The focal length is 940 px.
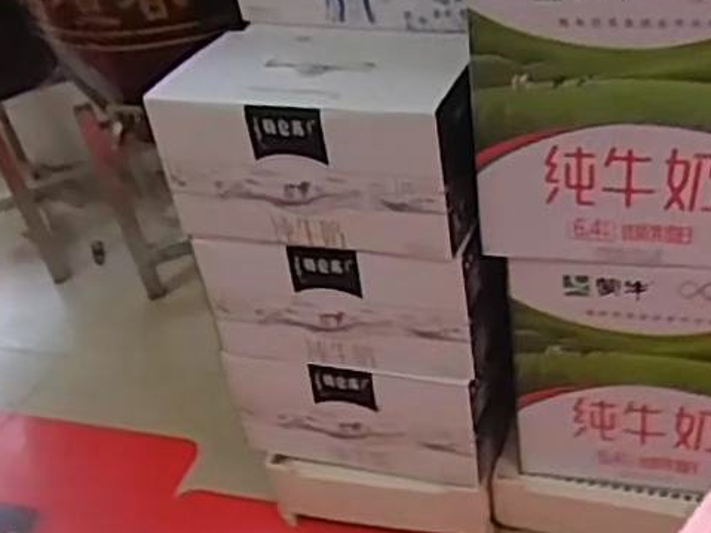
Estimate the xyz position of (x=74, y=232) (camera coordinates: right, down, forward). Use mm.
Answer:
(-501, -63, 1775)

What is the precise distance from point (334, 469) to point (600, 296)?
0.376 m

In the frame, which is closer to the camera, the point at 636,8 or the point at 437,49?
the point at 636,8

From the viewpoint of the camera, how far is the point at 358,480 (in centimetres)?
104.4

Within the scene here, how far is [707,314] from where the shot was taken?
0.825 m

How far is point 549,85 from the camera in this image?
74.7cm

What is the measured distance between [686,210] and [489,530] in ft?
1.469

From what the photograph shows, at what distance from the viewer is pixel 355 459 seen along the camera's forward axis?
1.029m

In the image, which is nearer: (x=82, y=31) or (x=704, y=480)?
(x=704, y=480)

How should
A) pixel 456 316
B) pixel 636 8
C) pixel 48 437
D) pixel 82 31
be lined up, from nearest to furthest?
pixel 636 8 → pixel 456 316 → pixel 82 31 → pixel 48 437

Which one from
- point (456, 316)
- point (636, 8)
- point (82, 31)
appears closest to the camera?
point (636, 8)

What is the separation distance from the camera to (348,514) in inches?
42.35

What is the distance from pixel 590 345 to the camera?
34.96 inches

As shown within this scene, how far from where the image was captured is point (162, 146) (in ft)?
2.947

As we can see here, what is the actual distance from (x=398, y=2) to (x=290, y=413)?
44.8 cm

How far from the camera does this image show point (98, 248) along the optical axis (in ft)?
5.626

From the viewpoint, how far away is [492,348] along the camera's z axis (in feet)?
2.979

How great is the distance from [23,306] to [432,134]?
1069 millimetres

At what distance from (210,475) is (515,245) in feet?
1.760

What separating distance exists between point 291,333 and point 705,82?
476mm

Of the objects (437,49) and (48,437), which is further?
(48,437)

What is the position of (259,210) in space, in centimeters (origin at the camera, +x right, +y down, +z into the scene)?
(-8.7, -5.3, 89.2)

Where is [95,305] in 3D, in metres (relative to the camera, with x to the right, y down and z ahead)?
(-0.399, 0.060, 1.527)
